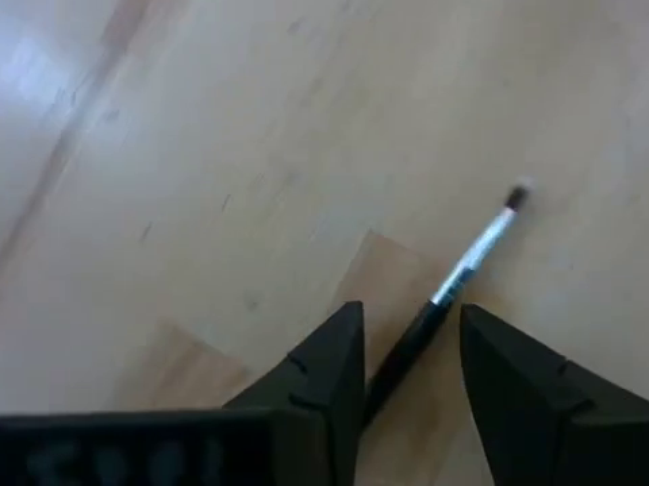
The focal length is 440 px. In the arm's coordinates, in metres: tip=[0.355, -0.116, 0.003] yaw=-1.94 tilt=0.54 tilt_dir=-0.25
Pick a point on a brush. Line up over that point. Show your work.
Brush: at (461, 277)
Going straight down, the gripper lands at: (417, 323)
Error right in the picture ≈ 0.011 m
Error up in the picture ≈ 0.012 m
Picture right, in the arm's axes = (cos(yaw), sin(yaw)) = (cos(-1.94), sin(-1.94)) = (-0.361, -0.933)
Picture up, in the arm's axes = (-sin(yaw), cos(yaw)) = (0.933, -0.361)
Move = error right × picture right + error up × picture up = 0.011 × (-0.361, -0.933) + 0.012 × (0.933, -0.361) = (0.007, -0.015) m
Target = tip + move = (0.355, -0.116) + (0.007, -0.015) = (0.362, -0.131) m
Distance to move = √(0.007² + (-0.015)²) = 0.017 m
Lined up before moving (within 0.02 m)? 0.017 < 0.02, so yes
